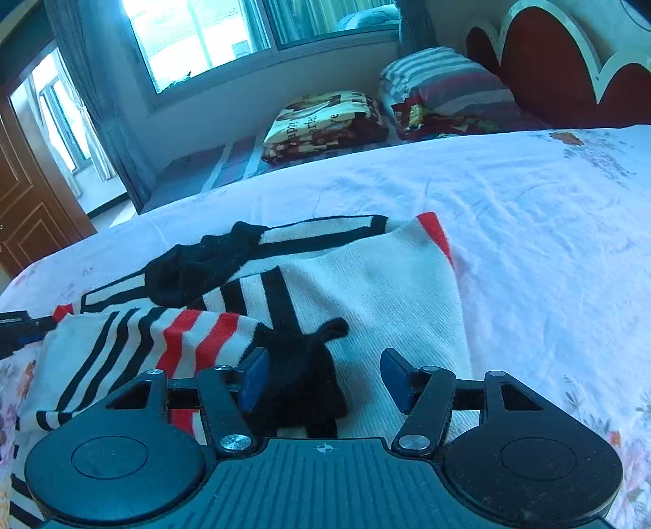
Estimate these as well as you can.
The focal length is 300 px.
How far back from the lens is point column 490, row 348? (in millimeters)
175

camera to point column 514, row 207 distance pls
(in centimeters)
25.9

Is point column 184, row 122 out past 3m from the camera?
nope

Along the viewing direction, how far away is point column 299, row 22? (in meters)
1.455

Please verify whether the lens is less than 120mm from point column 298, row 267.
nope

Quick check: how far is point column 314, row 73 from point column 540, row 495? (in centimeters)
184.1

